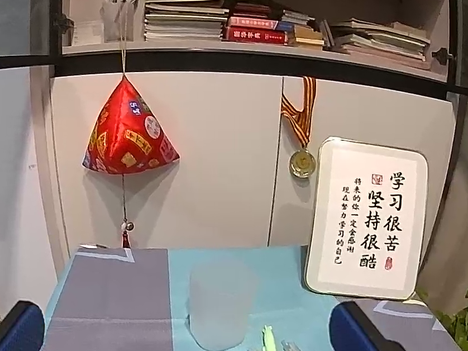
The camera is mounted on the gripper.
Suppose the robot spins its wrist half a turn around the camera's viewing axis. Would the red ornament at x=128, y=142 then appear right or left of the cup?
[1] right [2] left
1
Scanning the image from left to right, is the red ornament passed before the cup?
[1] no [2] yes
2
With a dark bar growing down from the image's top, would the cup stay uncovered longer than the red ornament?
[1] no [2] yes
2
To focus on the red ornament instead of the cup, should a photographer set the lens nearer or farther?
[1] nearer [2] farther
2
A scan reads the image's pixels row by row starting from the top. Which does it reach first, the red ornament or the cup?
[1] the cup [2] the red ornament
2
